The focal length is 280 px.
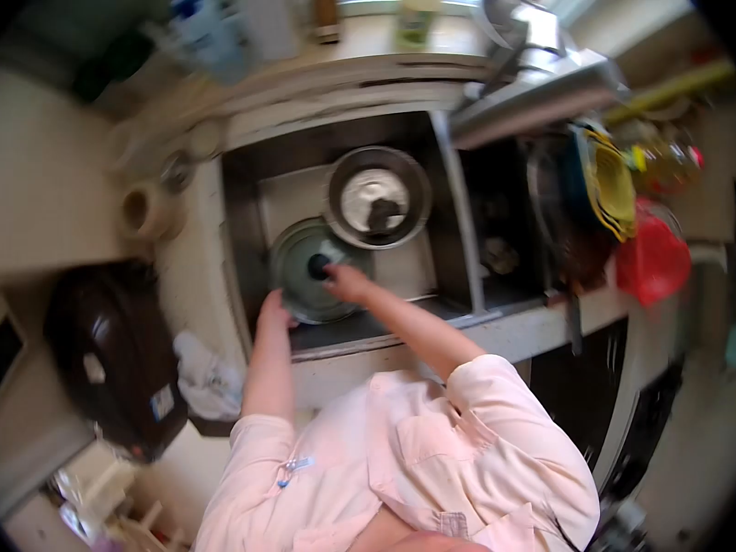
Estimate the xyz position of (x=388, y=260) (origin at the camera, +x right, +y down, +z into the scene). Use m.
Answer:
(0.061, -0.048, 0.861)

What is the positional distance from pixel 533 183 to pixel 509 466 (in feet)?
1.449

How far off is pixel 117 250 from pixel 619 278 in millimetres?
1057

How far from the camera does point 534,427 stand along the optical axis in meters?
0.199

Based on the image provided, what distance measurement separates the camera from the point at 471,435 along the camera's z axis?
0.236 m

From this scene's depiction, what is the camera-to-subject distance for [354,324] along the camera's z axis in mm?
673

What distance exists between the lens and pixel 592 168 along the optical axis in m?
0.354

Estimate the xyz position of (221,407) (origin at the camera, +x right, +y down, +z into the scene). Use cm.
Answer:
(-25.7, 23.1, 40.8)

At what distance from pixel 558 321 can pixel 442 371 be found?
0.332 meters

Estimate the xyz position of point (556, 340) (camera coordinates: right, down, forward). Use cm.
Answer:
(40.5, 13.4, 49.5)

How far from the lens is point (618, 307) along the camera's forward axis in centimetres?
50.9

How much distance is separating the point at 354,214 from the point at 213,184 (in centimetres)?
33.8

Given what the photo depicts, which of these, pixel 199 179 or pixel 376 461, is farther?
pixel 199 179

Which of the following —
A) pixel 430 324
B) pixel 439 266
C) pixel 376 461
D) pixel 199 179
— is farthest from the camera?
pixel 439 266

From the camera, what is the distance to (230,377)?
1.509 ft

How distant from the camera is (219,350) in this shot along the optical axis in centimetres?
45.5

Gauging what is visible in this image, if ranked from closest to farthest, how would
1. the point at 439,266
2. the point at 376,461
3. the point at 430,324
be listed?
the point at 376,461, the point at 430,324, the point at 439,266

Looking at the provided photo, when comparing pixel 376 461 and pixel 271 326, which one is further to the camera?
pixel 271 326

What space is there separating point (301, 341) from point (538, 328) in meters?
0.518

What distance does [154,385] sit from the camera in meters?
0.333

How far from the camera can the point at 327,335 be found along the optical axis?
642 millimetres

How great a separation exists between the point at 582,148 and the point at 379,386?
1.736ft
